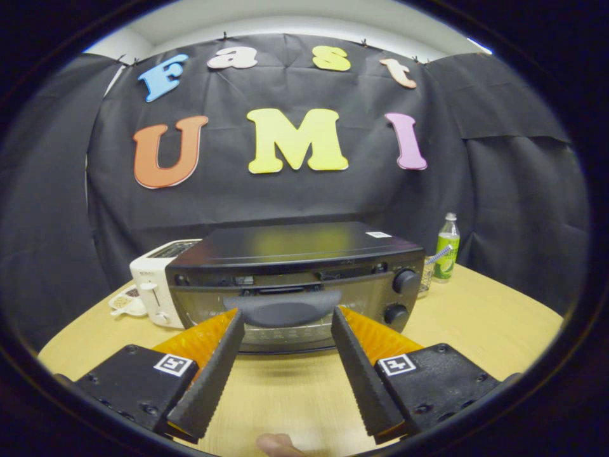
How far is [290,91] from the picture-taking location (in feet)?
2.208

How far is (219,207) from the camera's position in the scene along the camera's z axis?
60.9 cm

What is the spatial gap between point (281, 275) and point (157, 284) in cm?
22.8

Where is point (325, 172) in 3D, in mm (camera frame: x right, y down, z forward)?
(72, -215, 679)

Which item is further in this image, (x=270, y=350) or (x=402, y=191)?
(x=402, y=191)

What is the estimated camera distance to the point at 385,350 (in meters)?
0.083

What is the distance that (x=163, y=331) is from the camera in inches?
11.14

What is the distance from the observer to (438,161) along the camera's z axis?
0.766 meters

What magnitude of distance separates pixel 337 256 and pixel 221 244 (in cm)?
16.6

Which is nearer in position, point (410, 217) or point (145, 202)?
point (145, 202)

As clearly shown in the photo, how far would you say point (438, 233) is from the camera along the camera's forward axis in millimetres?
779

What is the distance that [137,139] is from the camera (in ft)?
1.760

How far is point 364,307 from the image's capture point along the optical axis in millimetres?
230

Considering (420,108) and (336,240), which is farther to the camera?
(420,108)

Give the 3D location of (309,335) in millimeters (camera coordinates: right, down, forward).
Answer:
(9, 153, 228)

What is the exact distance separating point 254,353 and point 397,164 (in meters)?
0.806

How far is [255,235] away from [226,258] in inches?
4.63

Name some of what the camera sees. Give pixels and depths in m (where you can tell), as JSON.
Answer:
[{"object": "wide grey curved handle", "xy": [283, 309]}, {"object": "toaster oven", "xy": [294, 279], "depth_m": 0.205}, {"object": "wooden table", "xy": [487, 330]}, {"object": "white pop-up toaster", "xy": [152, 285], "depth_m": 0.254}, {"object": "small wire basket", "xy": [427, 274]}, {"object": "small white dish", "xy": [127, 303], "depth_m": 0.317}]
